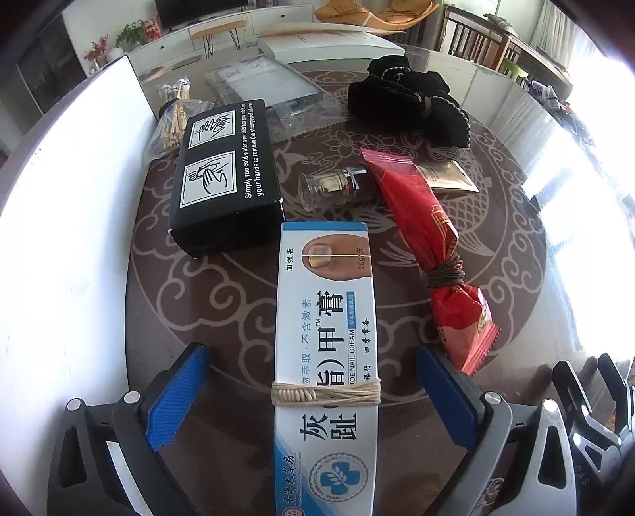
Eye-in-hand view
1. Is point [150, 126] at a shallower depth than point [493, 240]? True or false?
false
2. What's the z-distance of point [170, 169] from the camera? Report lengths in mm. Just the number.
147
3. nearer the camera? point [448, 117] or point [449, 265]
point [449, 265]
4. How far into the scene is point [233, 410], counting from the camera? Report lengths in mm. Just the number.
94
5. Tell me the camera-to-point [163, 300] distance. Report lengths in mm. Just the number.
112
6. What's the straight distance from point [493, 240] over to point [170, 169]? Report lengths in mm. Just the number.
229
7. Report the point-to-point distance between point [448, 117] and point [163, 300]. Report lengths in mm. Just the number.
222
